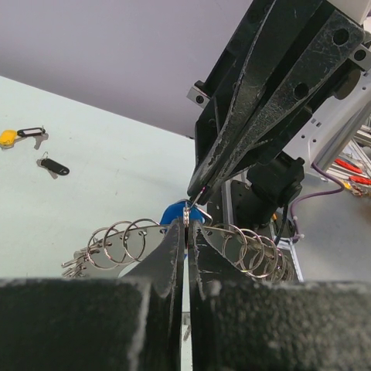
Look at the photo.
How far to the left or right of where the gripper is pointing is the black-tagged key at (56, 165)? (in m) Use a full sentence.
Seen from the wrist camera, the black-tagged key at (56, 165) is offset from the fingertips by 0.222 metres to the left.

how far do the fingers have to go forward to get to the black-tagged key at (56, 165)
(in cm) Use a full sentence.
The black-tagged key at (56, 165) lies ahead of the gripper tips, along the gripper axis, by 26.9 centimetres.

